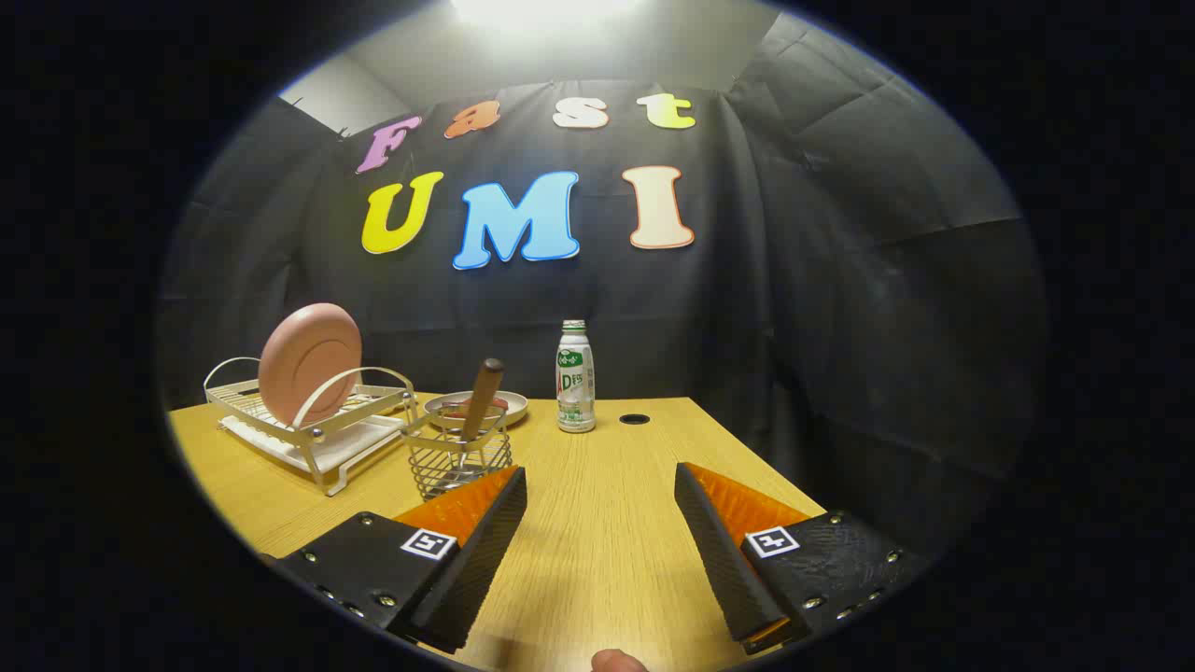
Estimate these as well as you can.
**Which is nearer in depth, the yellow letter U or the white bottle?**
It looks like the white bottle is nearer.

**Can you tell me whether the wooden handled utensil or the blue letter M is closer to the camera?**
Looks like the wooden handled utensil.

